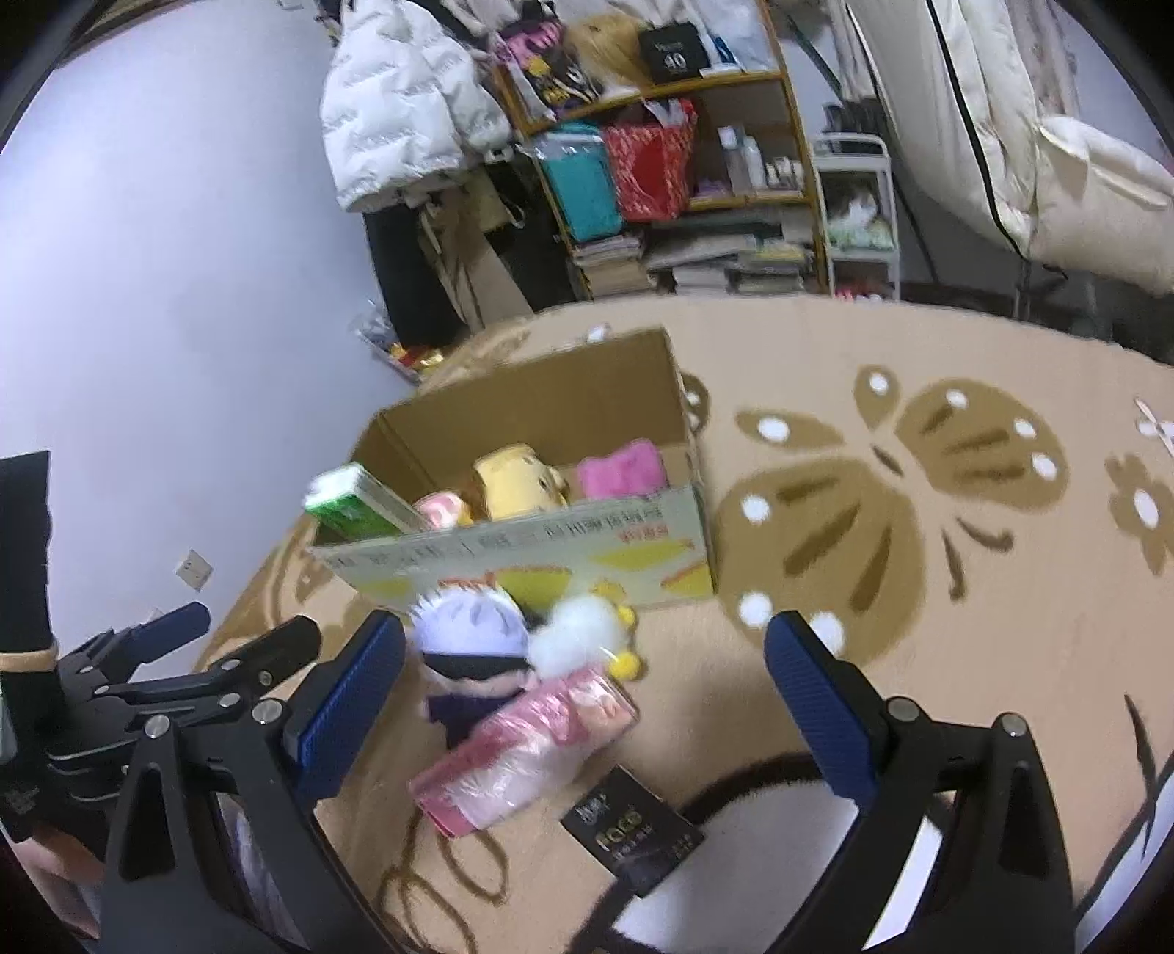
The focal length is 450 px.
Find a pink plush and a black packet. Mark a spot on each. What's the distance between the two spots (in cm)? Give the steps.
Pink plush: pixel (621, 470), depth ≈ 29.7 cm
Black packet: pixel (634, 837), depth ≈ 17.0 cm
Difference in the image plane ≈ 18.0 cm
Depth difference = 29.7 - 17.0 = 12.7 cm
Distance = √(difference in the image plane² + depth difference²) = √(18.0² + 12.7²) = 22.0 cm
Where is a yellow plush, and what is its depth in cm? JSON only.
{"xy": [517, 483], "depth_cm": 31.0}
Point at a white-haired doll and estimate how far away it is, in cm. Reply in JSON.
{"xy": [469, 652], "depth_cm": 23.7}
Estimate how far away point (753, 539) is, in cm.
28.6
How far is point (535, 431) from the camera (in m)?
0.357
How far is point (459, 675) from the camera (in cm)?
23.6
